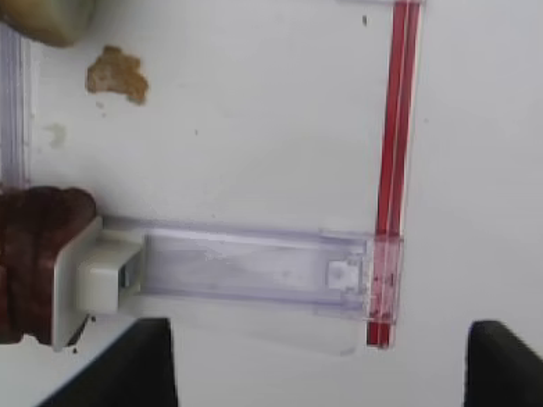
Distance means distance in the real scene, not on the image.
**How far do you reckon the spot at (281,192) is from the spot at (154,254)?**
6.3 cm

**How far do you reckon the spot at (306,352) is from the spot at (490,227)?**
9.9 cm

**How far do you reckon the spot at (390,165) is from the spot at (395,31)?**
5.5 cm

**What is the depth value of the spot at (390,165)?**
28.3 cm

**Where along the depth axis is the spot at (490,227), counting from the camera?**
28.4 cm

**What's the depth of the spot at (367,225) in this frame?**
29.0 cm

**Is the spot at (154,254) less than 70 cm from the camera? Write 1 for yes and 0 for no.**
1

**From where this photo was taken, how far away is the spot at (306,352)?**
30.7 cm

